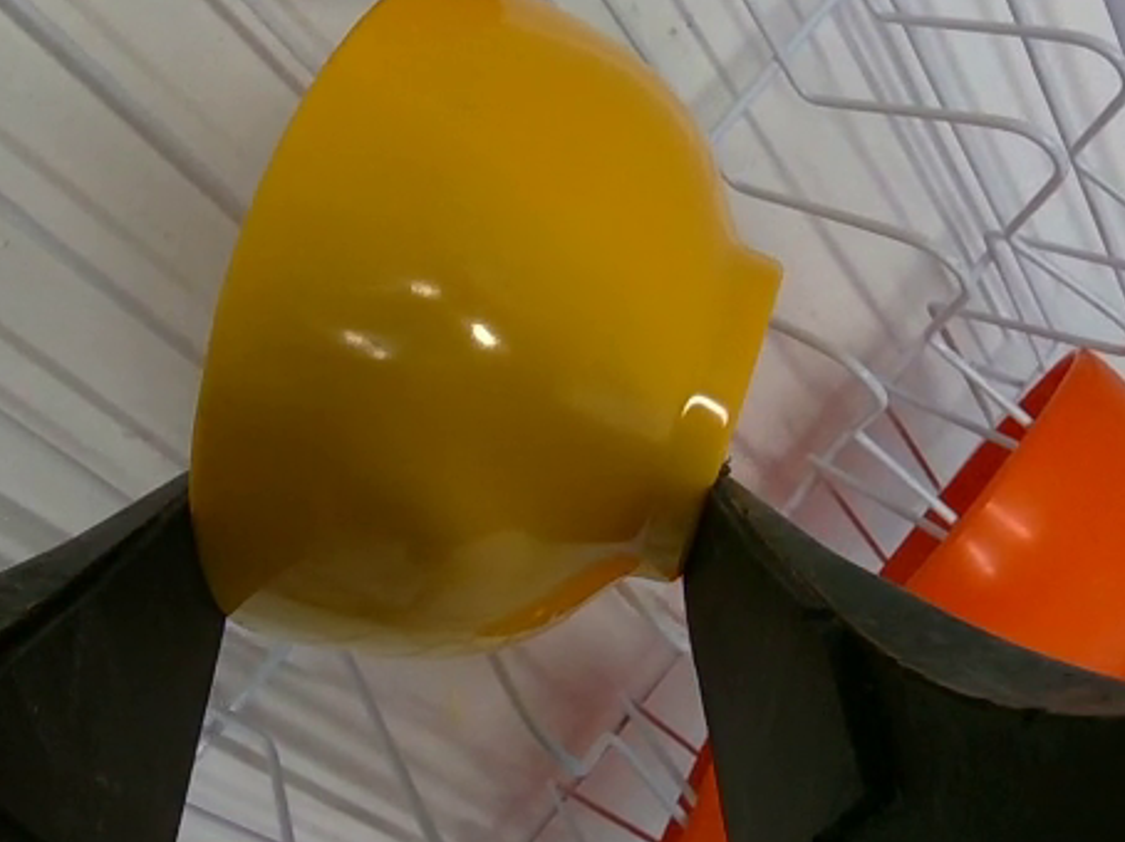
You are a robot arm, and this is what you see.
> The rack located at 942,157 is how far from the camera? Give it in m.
0.314 m.
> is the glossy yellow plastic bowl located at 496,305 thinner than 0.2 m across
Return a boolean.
True
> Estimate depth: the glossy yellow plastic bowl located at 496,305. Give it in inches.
4.4 in.
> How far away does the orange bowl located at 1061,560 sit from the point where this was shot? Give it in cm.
22.4 cm.
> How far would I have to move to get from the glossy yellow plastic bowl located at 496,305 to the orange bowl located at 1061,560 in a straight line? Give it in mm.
180 mm.
